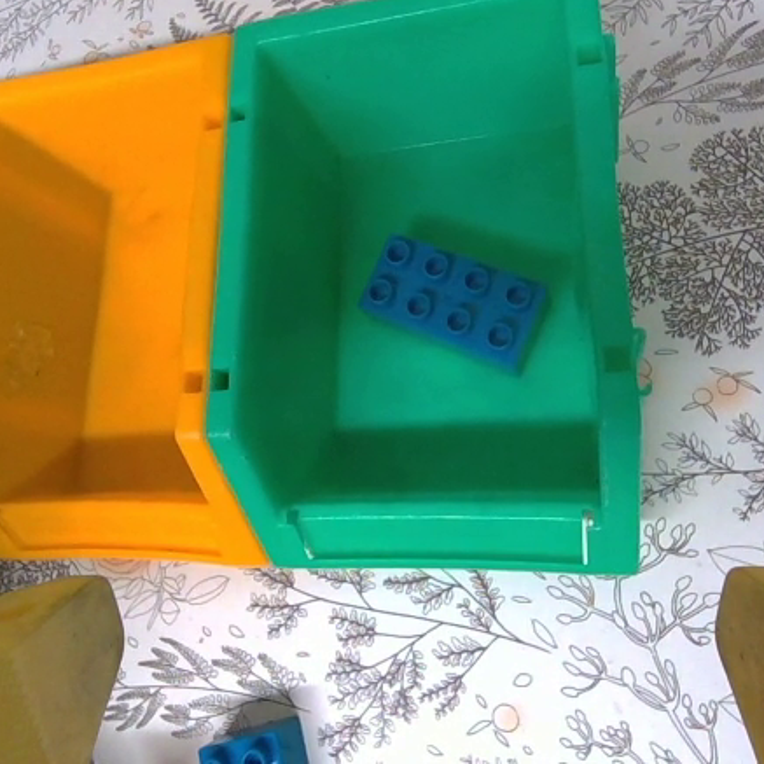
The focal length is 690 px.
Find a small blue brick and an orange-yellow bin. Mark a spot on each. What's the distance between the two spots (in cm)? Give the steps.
Small blue brick: pixel (437, 292), depth ≈ 24.8 cm
Orange-yellow bin: pixel (49, 418), depth ≈ 28.4 cm
Offset across the image ≈ 16.8 cm
Depth offset = 28.4 - 24.8 = 3.6 cm
Total distance = √(offset across the image² + depth offset²) = √(16.8² + 3.6²) = 17.2 cm
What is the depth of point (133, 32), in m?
0.356
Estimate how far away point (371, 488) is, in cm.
25.8
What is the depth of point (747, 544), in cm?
22.2
